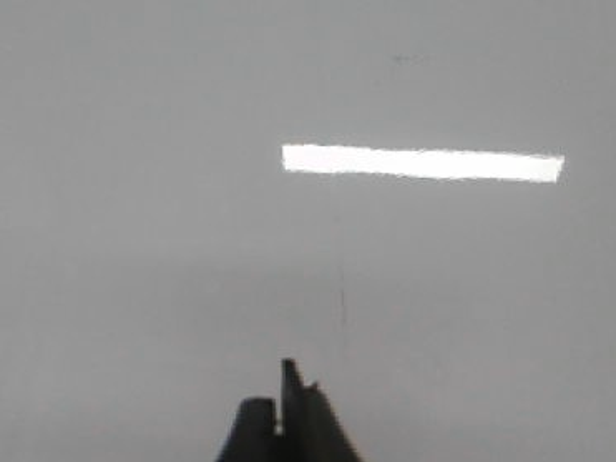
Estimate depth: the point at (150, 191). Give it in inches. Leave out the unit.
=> 12.6
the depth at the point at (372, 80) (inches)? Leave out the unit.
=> 12.4
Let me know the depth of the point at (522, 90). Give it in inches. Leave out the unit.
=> 12.3
